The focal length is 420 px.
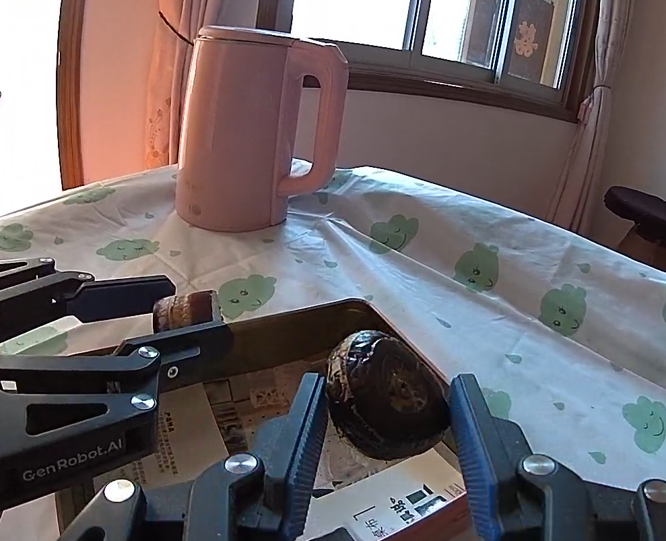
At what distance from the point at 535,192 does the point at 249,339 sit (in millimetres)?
2130

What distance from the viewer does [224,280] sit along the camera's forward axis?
356 mm

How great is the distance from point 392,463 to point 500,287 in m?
0.22

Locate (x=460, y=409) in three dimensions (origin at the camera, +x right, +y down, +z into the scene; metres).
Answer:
(0.032, 0.036, 0.100)

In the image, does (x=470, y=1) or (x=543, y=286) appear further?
(x=470, y=1)

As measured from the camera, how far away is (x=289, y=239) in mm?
436

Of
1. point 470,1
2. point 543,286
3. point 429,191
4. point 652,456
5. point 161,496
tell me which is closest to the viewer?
point 161,496

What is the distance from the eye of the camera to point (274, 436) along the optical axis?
9.0 centimetres

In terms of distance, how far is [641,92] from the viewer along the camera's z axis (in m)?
1.72

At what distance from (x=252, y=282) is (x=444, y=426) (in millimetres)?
272

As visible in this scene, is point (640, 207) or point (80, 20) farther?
point (640, 207)

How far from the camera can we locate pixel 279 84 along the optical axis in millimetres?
384

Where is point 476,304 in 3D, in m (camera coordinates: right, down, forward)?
(0.127, 0.031, 0.352)

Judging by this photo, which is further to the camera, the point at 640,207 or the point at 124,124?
the point at 640,207

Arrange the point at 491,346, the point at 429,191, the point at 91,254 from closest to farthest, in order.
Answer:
the point at 491,346, the point at 91,254, the point at 429,191

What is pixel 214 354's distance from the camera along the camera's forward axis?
0.549 feet

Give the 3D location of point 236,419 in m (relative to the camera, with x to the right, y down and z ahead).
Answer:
(-0.058, 0.086, 0.228)

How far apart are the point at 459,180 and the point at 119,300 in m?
1.68

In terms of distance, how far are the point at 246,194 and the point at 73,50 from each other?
815 millimetres

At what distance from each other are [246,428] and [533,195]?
2.16 m

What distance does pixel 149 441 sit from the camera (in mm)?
107

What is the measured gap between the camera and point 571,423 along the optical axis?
23.4 centimetres

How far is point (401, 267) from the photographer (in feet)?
1.29
